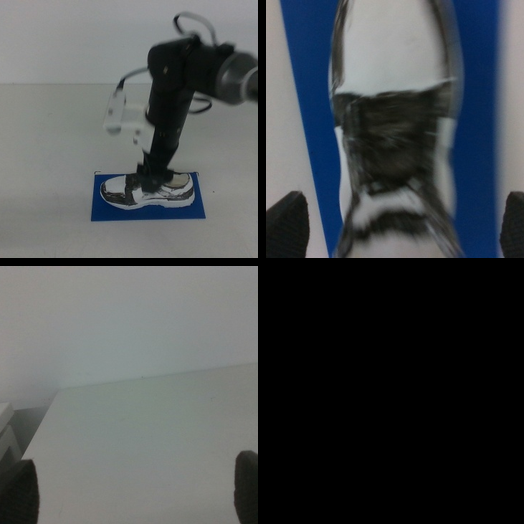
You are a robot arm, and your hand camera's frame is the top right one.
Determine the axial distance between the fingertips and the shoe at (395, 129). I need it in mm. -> 16
